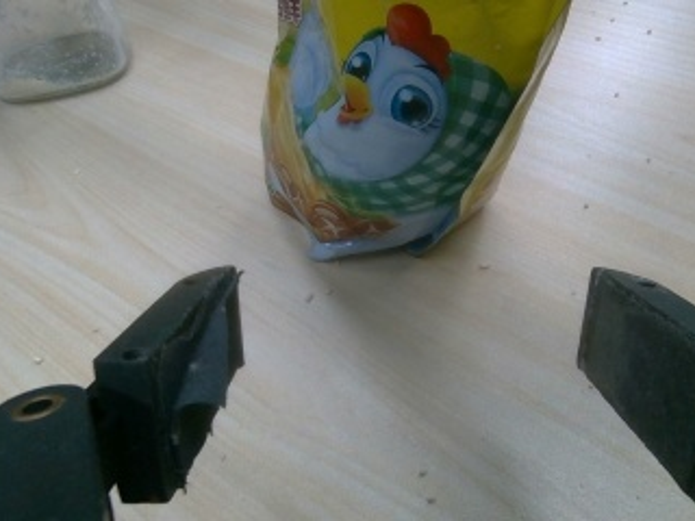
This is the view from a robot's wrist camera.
Please report the distance between the lens and the spot at (376,100). Report lengths in centimetres. Return JSON.
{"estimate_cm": 10.6}
How far into the scene is the spot at (79,79), counting from the camera, in centimetres? Return JSON.
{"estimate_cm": 25.4}
Tell me how far into the scene the spot at (166,137) sits, measured from the camera. Report lengths in centimetres. Return JSON.
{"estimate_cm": 22.3}
Can you tell how far the spot at (246,150) is from the camera, in centimetres? Return JSON.
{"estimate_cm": 21.3}
depth of the spot at (544,120)
Report lengths in centimetres. Return JSON.
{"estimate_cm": 21.1}
Give me the range from the camera to the spot at (524,255). Report lengths in centimetres. Return JSON.
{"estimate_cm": 16.6}
I'd like the distance from the camera to the spot at (35,480). Report lengths in centimetres. Return JSON.
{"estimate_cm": 5.0}
how far is the spot at (544,120) from the spot at (246,150) in real life
Report lengths in centimetres. Return JSON.
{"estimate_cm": 13.5}
